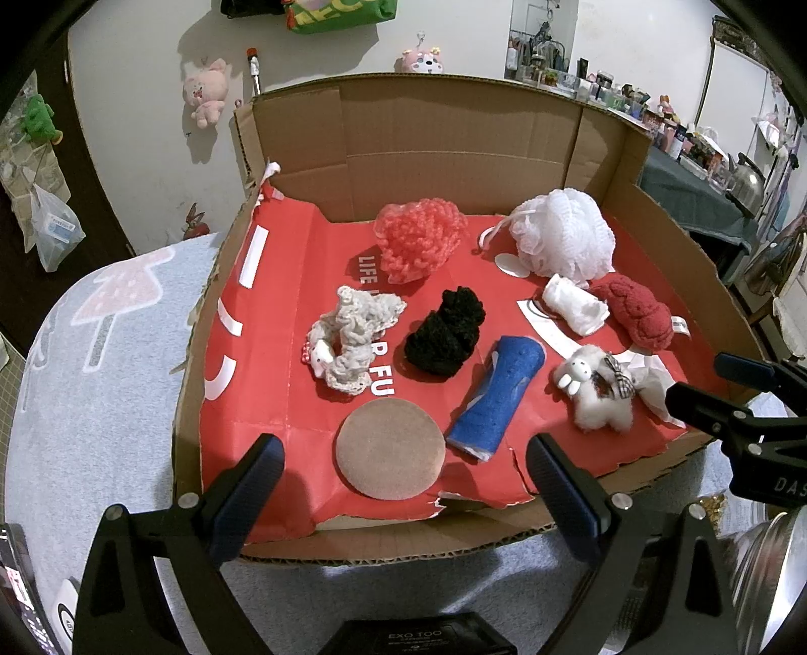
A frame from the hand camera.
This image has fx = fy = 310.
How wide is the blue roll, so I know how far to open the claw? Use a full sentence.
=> The blue roll has a width of 23 millimeters.
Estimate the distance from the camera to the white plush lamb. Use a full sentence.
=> The depth at the white plush lamb is 163 millimeters.
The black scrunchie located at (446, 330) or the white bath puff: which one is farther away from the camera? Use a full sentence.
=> When the black scrunchie located at (446, 330) and the white bath puff are compared by camera distance, the farther is the white bath puff.
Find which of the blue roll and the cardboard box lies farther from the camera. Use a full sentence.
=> Given the blue roll and the cardboard box, the farther one from the lens is the cardboard box.
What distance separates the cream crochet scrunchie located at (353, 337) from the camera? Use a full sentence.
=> The depth at the cream crochet scrunchie located at (353, 337) is 143 millimeters.
